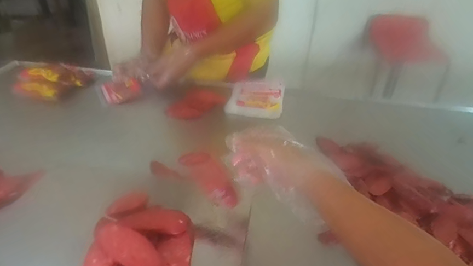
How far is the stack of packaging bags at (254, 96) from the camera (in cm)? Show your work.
Edges: (224, 106), (282, 106)
True size ≈ 18.5 cm
Size in pixels = 282 − 224 = 58 px
Focal length ≈ 310 px
Distance = focal length × true size / size in pixels = 310 × 18.5 / 58 = 98.9 cm
